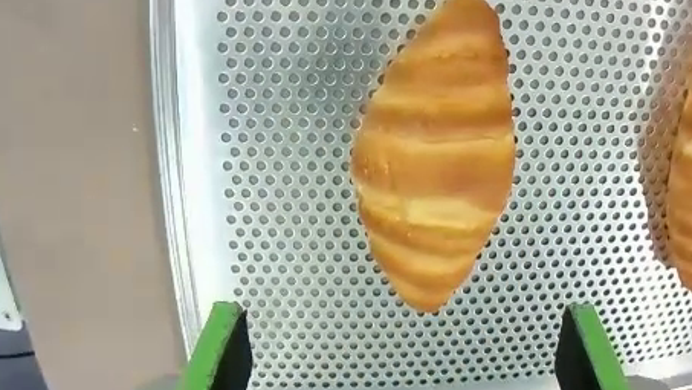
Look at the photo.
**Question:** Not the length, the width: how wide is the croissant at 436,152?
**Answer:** 7.0 cm

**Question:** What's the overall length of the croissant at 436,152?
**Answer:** 11.8 cm

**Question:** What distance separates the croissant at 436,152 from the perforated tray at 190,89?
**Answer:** 11.7 cm

